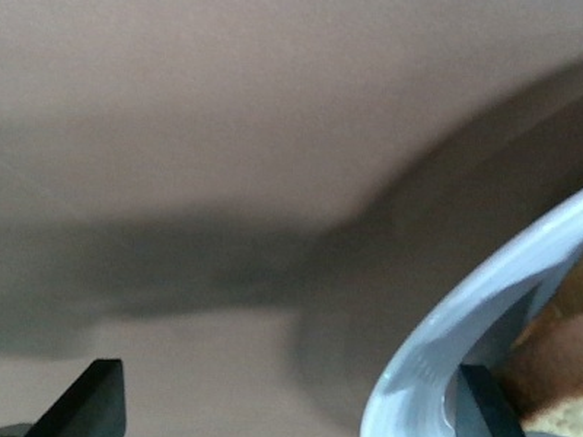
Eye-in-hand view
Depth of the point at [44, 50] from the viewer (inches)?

4.2 in

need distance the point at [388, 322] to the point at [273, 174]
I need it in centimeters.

8.2 cm

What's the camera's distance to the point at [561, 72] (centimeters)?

13.3 cm

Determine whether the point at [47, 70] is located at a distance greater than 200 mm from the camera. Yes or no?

no

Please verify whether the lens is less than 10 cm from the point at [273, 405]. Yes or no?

no

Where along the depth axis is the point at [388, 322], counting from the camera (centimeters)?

19.4 cm

